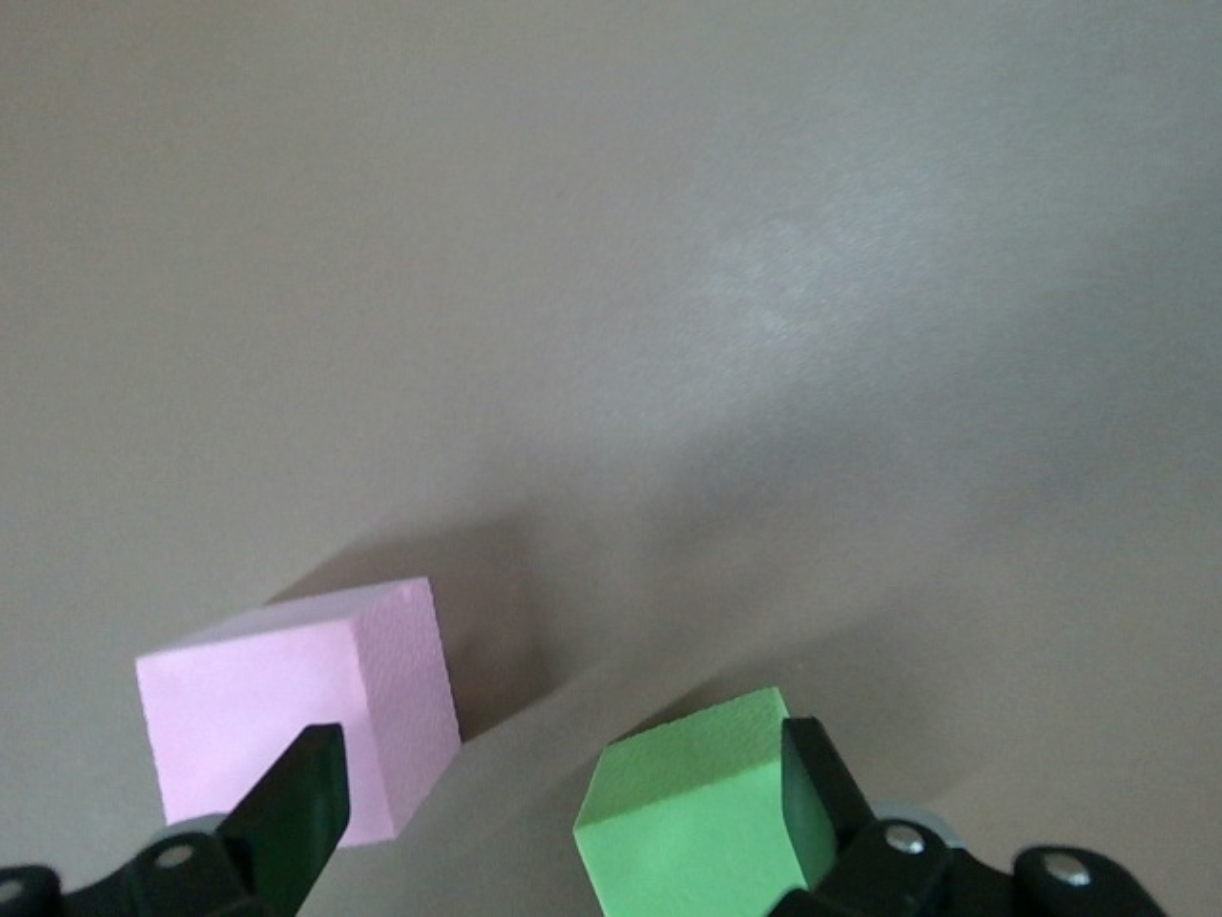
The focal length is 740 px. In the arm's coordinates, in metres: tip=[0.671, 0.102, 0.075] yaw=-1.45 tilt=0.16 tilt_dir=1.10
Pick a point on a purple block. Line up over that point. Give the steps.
Purple block: at (350, 658)
Spot straight below the gripper: (612, 634)
Error right in the picture: about -0.060 m
Error up in the picture: about 0.009 m, after correcting for the viewing angle (in raw pixels, the point is below the landing spot)
Picture right, in the arm's axes = (cos(yaw), sin(yaw)) = (cos(-1.45), sin(-1.45)) = (0.121, -0.993)
Picture up, in the arm's axes = (-sin(yaw), cos(yaw)) = (0.993, 0.121)
Move = error right * picture right + error up * picture up = -0.060 * (0.121, -0.993) + 0.009 * (0.993, 0.121) = (0.002, 0.061) m
Target = tip + move = (0.671, 0.102) + (0.002, 0.061) = (0.673, 0.163) m
Distance to move = sqrt(0.002^2 + 0.061^2) = 0.061 m
Lined up to begin with (within 0.02 m)? 0.061 >= 0.02, so no
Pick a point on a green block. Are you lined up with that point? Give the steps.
Green block: at (680, 822)
Spot straight below the gripper: (612, 634)
Error right in the picture: about 0.024 m
Error up in the picture: about -0.031 m
Picture right, in the arm's axes = (cos(yaw), sin(yaw)) = (cos(-1.45), sin(-1.45)) = (0.121, -0.993)
Picture up, in the arm's axes = (-sin(yaw), cos(yaw)) = (0.993, 0.121)
Move = error right * picture right + error up * picture up = 0.024 * (0.121, -0.993) + (-0.031) * (0.993, 0.121) = (-0.028, -0.028) m
Target = tip + move = (0.671, 0.102) + (-0.028, -0.028) = (0.643, 0.074) m
Distance to move = sqrt((-0.028)^2 + (-0.028)^2) = 0.040 m
Lined up (within 0.02 m)? 0.040 >= 0.02, so no
